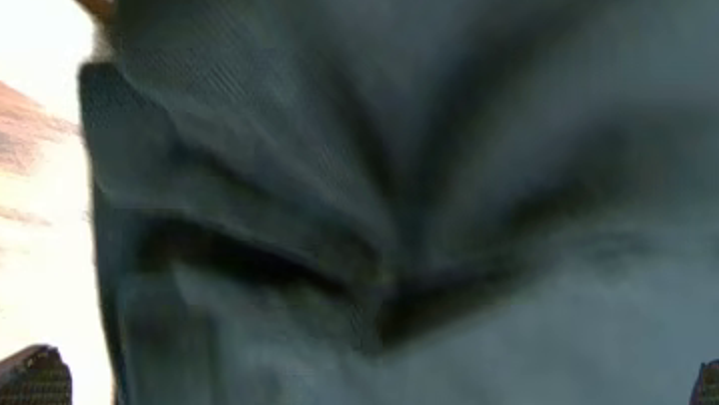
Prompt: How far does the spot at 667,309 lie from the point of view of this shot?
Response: 7in

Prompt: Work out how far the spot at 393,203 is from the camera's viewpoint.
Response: 7in

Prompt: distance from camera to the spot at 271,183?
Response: 6in

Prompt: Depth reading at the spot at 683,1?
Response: 5in

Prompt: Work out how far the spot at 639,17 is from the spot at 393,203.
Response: 3in

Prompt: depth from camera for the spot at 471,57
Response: 6in

